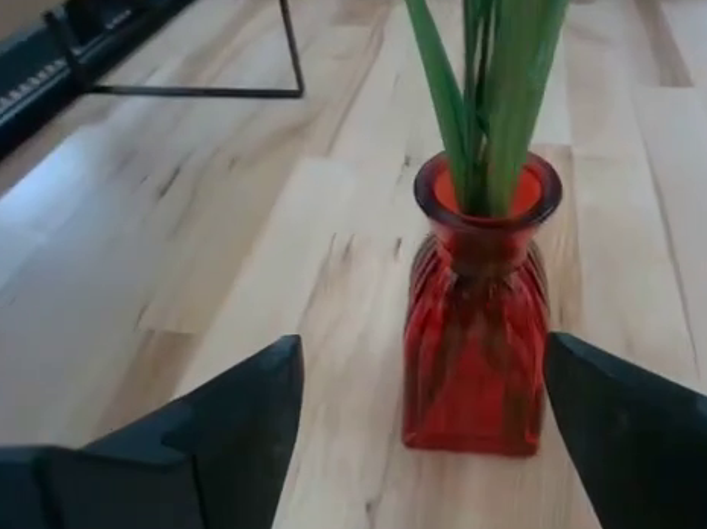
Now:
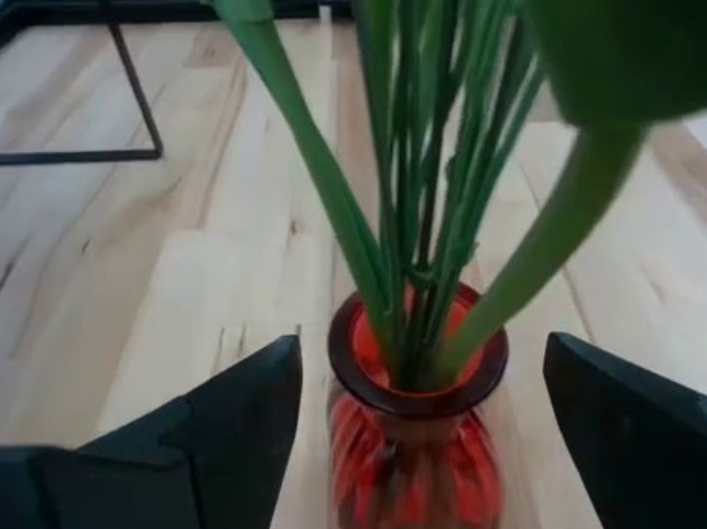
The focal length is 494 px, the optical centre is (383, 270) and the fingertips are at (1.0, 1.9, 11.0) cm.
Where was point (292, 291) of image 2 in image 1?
[399, 211]
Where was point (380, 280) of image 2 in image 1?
[461, 134]
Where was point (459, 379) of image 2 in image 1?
[514, 211]
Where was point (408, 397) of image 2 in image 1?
[472, 219]
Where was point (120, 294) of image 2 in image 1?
[255, 202]
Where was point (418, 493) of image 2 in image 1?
[474, 347]
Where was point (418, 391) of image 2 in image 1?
[481, 216]
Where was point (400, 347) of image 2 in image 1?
[470, 188]
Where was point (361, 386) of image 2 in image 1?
[438, 212]
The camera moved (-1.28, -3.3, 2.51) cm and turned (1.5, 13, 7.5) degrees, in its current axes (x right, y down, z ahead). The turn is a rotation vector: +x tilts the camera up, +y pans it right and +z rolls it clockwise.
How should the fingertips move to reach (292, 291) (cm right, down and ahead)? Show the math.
Same point in image 1: (399, 211)
Lens distortion: small
Without the rotation = (399, 211) rotated by (-1.5, -13, -7.5) degrees = (279, 229)
Disparity in y = 229 - 291 = -62 px
Pixels from centre = 229 - 270 = -41 px
Depth = (focal length * move down - pixels from centre * move ahead) / disparity = (494 * (-3.3) - (-41) * 2.51) / (-62) = (-1630.2 - (-102.91)) / (-62) = -1527.29 / (-62) = 24.6 cm
Right of the camera = (x - centre x) * depth / focal length = (292 - 383) * 24.6 / 494 = -4.5 cm
Down from the camera = (y - centre y) * depth / focal length = (291 - 270) * 24.6 / 494 = 1.0 cm
Offset = (right, down, depth) - fingertips = (-4.5, 1.0, 24.6) - (1.0, 1.9, 11.0) = (-5.5, -0.9, 13.6) cm
Between the fingers? no
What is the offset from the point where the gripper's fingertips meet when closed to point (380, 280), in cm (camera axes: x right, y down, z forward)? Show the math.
Same point in image 1: (461, 134)
Lens distortion: small
Without the rotation = (461, 134) rotated by (-1.5, -13, -7.5) degrees = (331, 147)
Disparity in y = 147 - 280 = -133 px
Pixels from centre = 147 - 270 = -123 px
Depth = (focal length * move down - pixels from centre * move ahead) / disparity = (494 * (-3.3) - (-123) * 2.51) / (-133) = (-1630.2 - (-308.73)) / (-133) = -1321.47 / (-133) = 9.9 cm
Right of the camera = (x - centre x) * depth / focal length = (380 - 383) * 9.9 / 494 = -0.1 cm
Down from the camera = (y - centre y) * depth / focal length = (280 - 270) * 9.9 / 494 = 0.2 cm
Offset = (right, down, depth) - fingertips = (-0.1, 0.2, 9.9) - (1.0, 1.9, 11.0) = (-1.1, -1.7, -1.1) cm
Between the fingers? no
